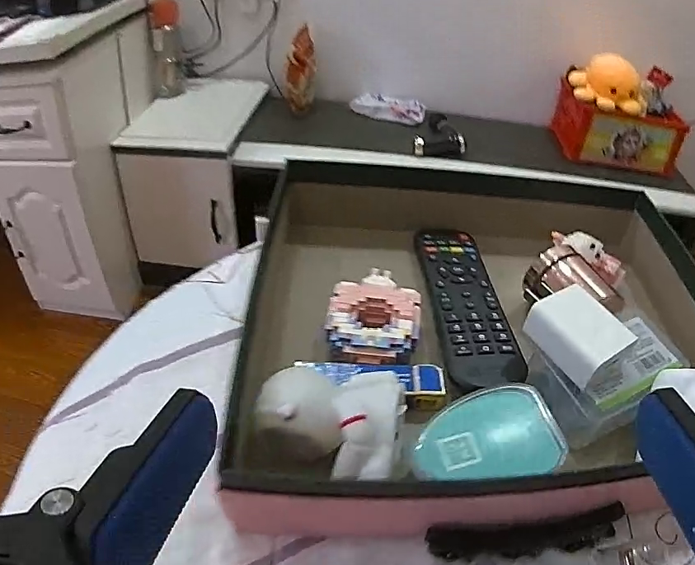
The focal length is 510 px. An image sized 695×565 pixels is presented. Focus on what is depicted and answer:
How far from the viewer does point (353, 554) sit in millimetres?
210

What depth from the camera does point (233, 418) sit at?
20.8cm

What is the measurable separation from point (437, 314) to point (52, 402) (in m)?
1.109

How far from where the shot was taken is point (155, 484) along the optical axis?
0.087m

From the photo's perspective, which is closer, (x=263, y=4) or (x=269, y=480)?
(x=269, y=480)

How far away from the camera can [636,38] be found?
1127 millimetres

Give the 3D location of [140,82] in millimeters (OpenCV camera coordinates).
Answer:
(-546, -495, 1156)

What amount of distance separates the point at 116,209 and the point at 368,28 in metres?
0.793

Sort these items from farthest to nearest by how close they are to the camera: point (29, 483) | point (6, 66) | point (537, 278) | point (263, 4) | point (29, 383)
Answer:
point (263, 4) > point (29, 383) > point (6, 66) > point (537, 278) > point (29, 483)

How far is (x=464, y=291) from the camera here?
315mm

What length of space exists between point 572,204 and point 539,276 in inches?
3.78

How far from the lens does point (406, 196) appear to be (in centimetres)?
36.5

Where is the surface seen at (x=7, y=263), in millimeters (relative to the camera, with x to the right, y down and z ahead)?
(-1111, -38, 1382)

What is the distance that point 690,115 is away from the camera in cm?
124.5

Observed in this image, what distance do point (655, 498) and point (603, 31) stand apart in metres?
1.335

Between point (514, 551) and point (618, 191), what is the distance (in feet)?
0.942

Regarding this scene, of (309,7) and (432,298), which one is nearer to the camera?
(432,298)

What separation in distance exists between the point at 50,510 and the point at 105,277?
1215 mm

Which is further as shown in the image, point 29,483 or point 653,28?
point 653,28

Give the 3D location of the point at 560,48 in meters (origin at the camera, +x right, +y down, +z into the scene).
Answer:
(0.564, -0.636, 1.187)

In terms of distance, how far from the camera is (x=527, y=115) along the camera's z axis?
133.2 centimetres

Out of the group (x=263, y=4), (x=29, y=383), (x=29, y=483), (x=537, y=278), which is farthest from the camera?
(x=263, y=4)

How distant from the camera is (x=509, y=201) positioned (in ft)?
1.199
